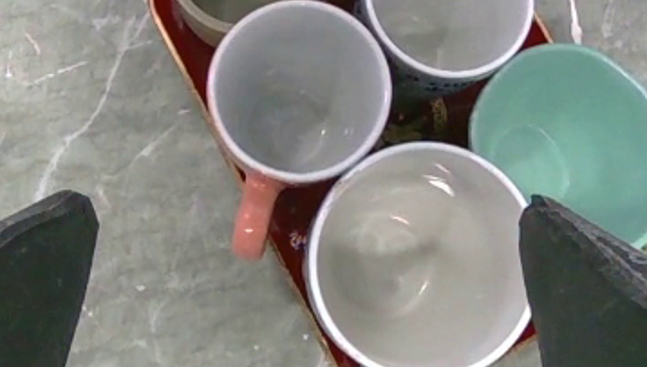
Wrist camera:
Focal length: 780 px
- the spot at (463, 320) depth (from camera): 30.8 cm
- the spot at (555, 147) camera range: 38.1 cm
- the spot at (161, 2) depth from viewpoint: 35.8 cm
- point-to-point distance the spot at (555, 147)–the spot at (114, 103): 21.4 cm
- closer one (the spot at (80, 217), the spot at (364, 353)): The spot at (80, 217)
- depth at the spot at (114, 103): 37.1 cm
